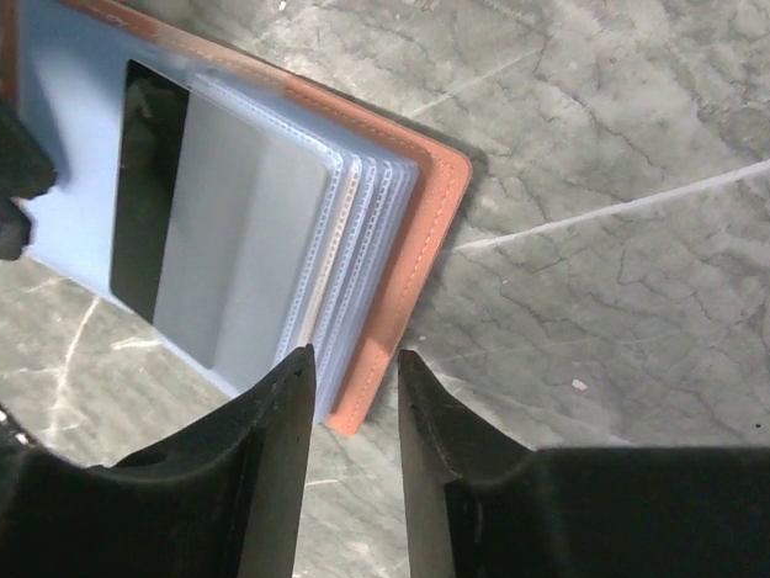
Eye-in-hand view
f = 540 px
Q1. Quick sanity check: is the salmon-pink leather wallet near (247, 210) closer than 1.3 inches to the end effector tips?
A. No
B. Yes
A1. A

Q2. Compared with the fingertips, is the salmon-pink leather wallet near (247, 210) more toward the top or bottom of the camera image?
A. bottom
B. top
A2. B

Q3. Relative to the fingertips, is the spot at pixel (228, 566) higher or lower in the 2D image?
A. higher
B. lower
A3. B

